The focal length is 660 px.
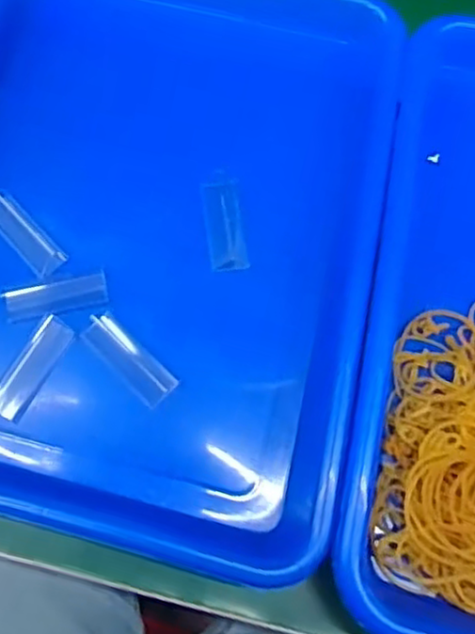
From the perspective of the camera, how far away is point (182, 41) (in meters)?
0.397

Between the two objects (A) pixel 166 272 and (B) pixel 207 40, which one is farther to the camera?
(B) pixel 207 40

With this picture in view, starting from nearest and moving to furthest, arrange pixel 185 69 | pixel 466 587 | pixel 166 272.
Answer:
pixel 466 587
pixel 166 272
pixel 185 69

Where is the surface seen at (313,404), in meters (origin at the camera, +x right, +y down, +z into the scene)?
(0.036, 0.041, 0.331)

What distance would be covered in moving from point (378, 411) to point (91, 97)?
24.0cm

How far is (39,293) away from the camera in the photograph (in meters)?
0.332

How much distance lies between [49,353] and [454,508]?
0.201 m

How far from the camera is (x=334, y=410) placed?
318 mm

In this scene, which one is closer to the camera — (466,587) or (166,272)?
(466,587)

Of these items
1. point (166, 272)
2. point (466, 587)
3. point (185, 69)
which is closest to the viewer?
point (466, 587)

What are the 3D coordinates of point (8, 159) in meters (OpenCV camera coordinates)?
(-0.130, -0.090, 0.355)

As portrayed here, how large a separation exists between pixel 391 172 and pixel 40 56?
0.217 meters

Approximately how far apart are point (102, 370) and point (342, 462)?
0.123 metres

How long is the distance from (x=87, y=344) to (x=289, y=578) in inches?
5.56

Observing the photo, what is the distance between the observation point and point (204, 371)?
0.341 meters

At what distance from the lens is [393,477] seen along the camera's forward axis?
0.328m

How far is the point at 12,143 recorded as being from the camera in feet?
1.175

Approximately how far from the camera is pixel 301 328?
1.132 ft

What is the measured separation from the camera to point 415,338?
1.146ft

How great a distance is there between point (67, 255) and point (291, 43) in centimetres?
19.1

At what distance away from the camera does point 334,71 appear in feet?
1.265

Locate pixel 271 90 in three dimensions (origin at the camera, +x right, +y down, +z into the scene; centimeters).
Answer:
(2.0, -13.8, 38.9)

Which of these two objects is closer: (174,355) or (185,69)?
(174,355)
